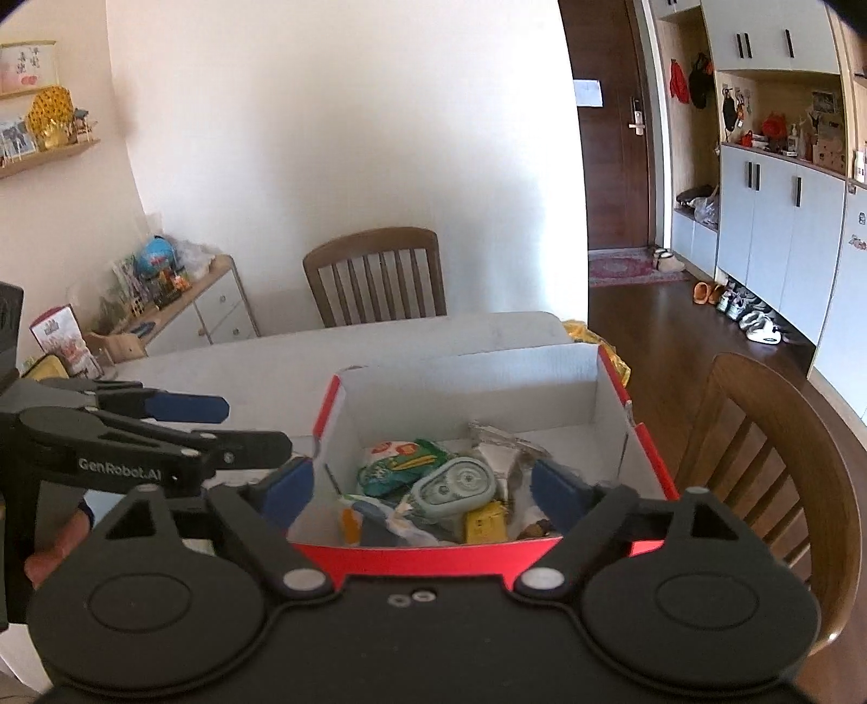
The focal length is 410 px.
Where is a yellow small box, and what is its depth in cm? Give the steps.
Position in the image: (484, 523)
Edges: (463, 523), (508, 520)
Span in the image = √((508 − 463)² + (523 − 520)²) = 45 px
Actual span ≈ 3.6 cm
Depth = focal length × actual span ÷ span in the image = 410 × 3.6 ÷ 45 = 32.8 cm
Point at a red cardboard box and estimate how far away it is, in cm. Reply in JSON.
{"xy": [645, 455], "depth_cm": 26.3}
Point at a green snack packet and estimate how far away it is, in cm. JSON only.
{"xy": [401, 460], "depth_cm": 38.7}
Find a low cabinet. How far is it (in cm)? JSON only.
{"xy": [185, 309], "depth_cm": 106.8}
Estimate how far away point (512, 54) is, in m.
0.941
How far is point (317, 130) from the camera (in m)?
1.104
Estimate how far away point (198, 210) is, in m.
1.246
